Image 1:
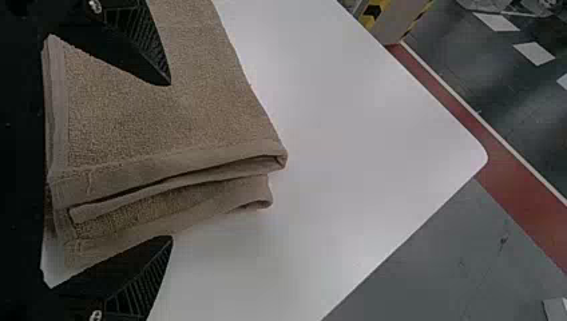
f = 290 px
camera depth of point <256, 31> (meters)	0.44
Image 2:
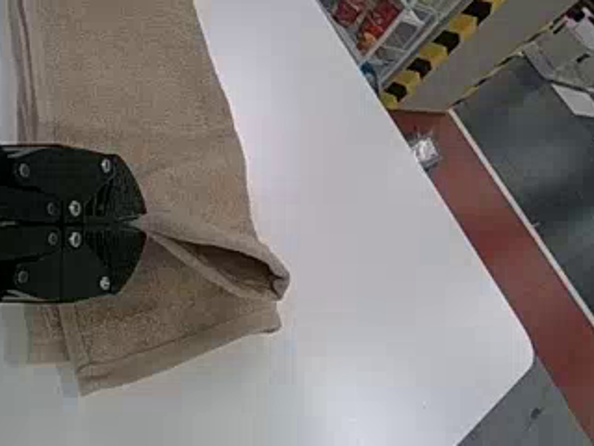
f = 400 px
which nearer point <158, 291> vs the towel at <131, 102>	point <158, 291>
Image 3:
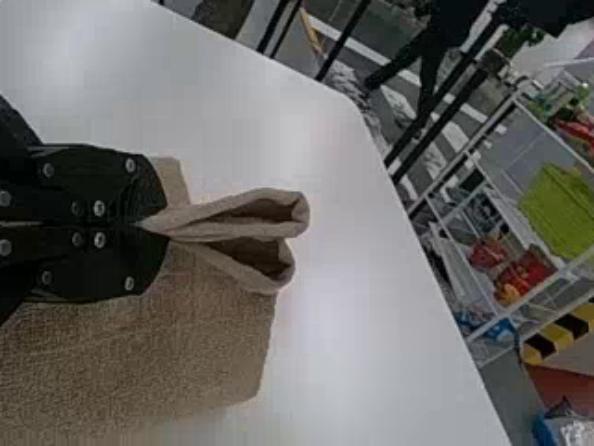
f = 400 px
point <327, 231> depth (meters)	0.50
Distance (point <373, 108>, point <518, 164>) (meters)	2.34
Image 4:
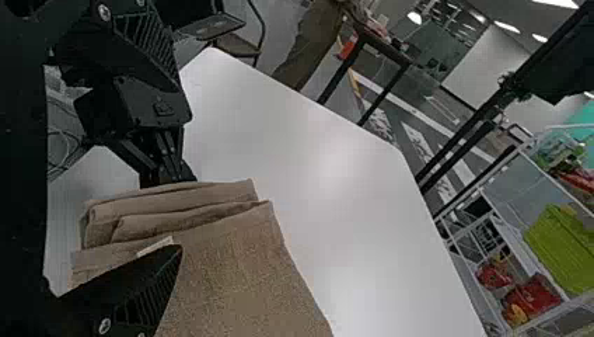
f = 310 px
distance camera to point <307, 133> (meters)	0.65
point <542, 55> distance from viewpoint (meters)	1.64
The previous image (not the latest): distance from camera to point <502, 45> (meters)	8.38
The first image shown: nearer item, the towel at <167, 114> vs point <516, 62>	towel at <167, 114>
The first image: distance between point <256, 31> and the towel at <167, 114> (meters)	0.24
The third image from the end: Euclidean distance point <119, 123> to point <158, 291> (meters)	0.15
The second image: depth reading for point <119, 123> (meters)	0.33
